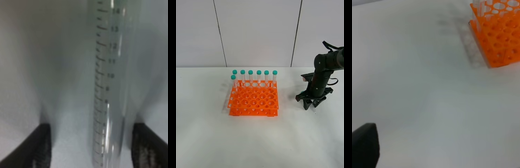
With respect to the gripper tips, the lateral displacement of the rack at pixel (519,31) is 0.126 meters to the right.
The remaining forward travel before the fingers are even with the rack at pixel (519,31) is 0.329 meters.
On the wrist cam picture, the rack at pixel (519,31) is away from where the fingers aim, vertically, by 0.008 meters up.
